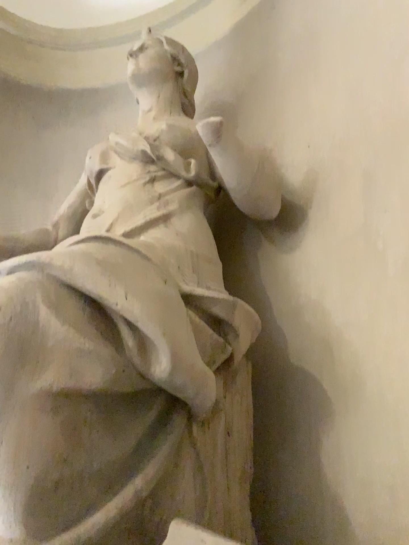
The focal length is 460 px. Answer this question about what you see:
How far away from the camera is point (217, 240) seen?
97.8 inches

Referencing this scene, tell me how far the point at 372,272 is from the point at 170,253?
0.73 meters

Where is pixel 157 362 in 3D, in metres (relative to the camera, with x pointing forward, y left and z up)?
(1.13, 0.12, -0.23)

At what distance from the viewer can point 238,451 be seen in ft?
5.05

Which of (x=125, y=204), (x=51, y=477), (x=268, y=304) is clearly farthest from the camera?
(x=268, y=304)

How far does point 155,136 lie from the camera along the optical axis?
205cm

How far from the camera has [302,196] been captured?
2.13 m

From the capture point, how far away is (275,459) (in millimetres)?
1777

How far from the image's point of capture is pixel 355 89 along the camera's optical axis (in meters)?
1.96

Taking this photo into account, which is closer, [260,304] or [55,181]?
[260,304]

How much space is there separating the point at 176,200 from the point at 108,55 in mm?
2496

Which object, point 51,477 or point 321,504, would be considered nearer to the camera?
point 51,477

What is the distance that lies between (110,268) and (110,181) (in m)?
0.85

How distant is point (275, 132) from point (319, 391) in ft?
4.63

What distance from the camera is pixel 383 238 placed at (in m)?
1.63

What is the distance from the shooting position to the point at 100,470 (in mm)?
1085

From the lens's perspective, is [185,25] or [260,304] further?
[185,25]

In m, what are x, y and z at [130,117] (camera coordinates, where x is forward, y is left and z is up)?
(3.51, 0.58, 1.19)

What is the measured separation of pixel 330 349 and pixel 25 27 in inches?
148

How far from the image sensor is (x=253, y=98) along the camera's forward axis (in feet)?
8.91

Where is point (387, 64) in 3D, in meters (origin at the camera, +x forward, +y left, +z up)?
(1.78, -0.71, 0.81)

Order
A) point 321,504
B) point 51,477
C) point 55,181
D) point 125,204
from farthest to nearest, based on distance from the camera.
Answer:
point 55,181
point 125,204
point 321,504
point 51,477

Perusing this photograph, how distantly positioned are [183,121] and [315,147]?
24.9 inches
